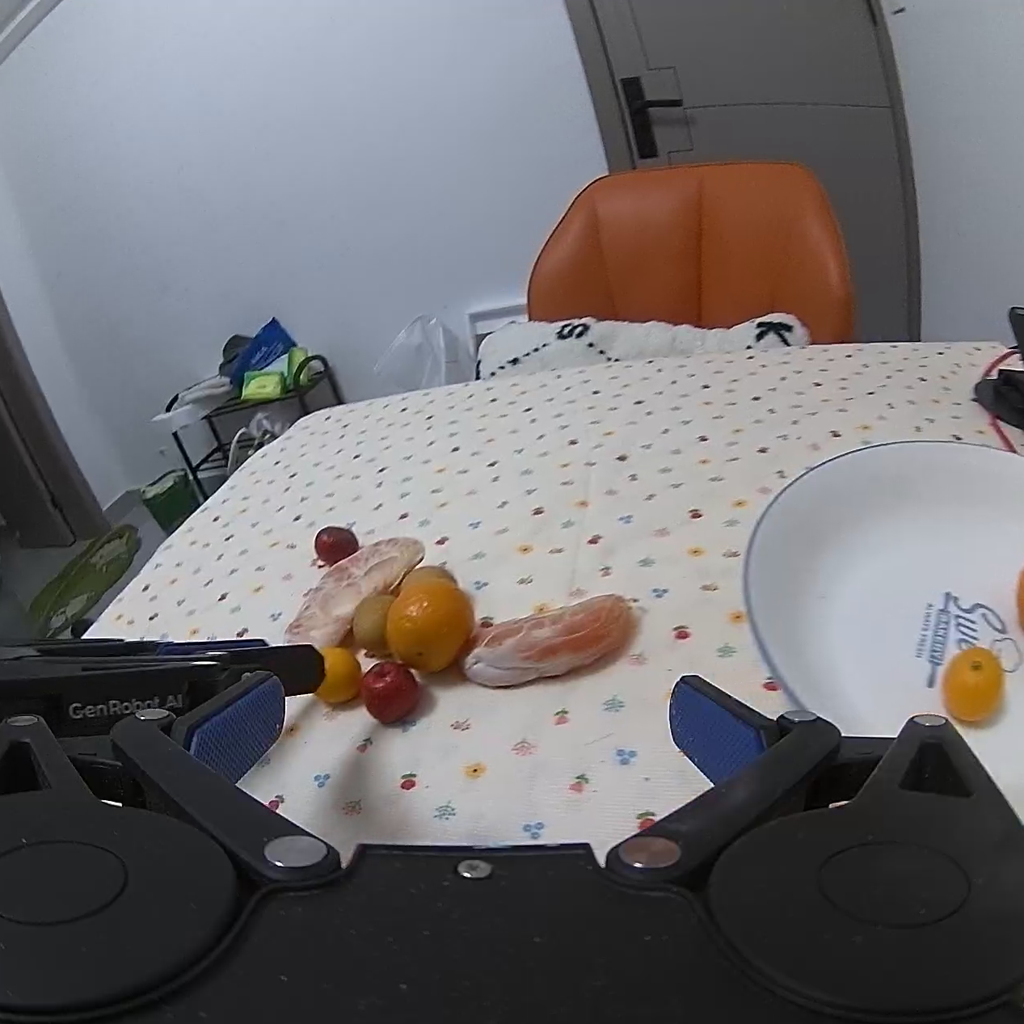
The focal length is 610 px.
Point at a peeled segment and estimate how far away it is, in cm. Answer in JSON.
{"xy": [562, 640], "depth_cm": 22.7}
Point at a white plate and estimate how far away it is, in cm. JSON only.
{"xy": [890, 556], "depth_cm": 22.2}
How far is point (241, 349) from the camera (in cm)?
186.5
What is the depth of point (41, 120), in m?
1.51
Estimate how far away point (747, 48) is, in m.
1.06
